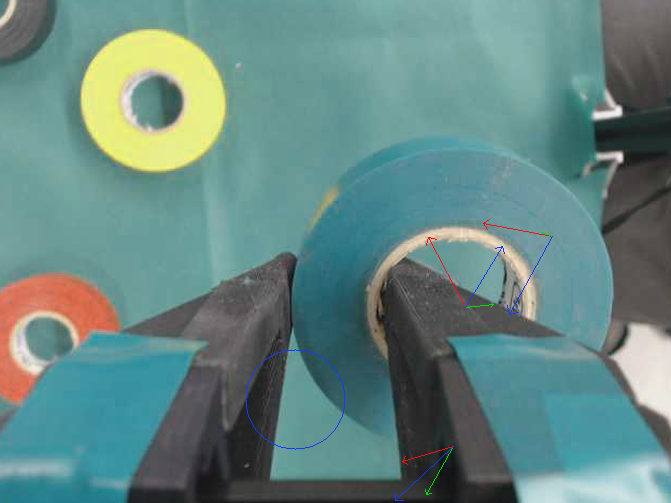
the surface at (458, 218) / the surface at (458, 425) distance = 65 mm
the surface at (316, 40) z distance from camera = 395 mm
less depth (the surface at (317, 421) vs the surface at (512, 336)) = the surface at (512, 336)
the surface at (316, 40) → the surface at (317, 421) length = 228 mm
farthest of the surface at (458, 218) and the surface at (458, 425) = the surface at (458, 218)
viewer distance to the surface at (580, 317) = 139 mm
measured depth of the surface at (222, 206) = 400 mm
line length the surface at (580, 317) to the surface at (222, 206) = 288 mm
